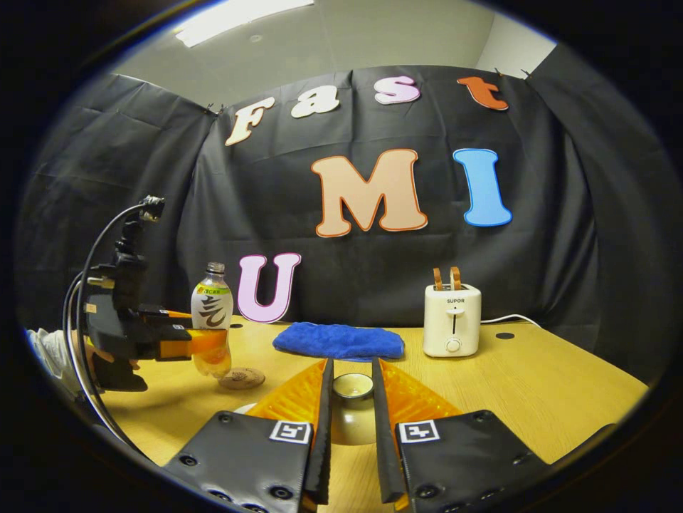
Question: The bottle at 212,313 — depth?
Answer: Depth: 26cm.

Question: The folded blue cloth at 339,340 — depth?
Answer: Depth: 53cm.

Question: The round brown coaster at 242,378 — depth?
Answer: Depth: 35cm.

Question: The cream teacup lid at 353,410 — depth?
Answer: Depth: 10cm.

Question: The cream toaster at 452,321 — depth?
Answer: Depth: 40cm.

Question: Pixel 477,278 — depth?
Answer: Depth: 60cm.

